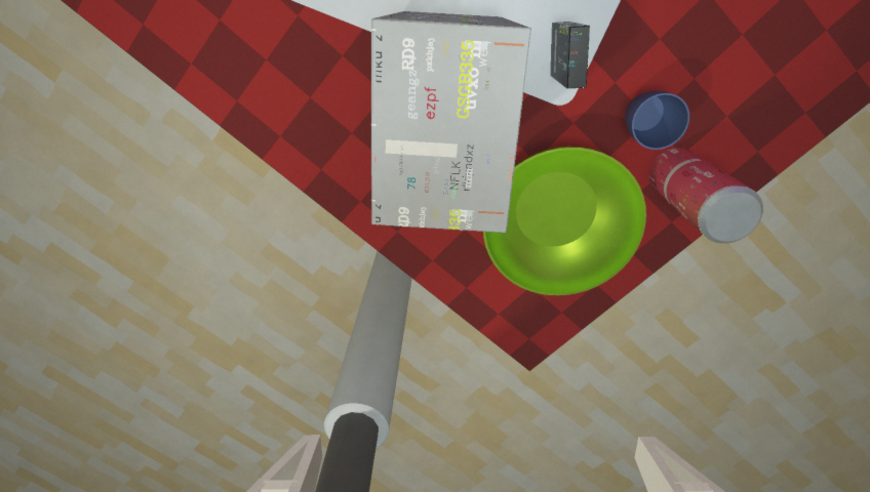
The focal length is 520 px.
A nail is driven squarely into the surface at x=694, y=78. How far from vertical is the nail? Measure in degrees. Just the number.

0

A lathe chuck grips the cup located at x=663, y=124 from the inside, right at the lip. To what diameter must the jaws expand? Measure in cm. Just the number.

5.0

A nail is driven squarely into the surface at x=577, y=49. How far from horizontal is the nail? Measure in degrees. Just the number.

90

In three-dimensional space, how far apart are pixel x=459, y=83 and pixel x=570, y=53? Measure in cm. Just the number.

16.0

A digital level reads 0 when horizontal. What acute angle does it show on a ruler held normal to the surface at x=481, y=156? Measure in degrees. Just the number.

90

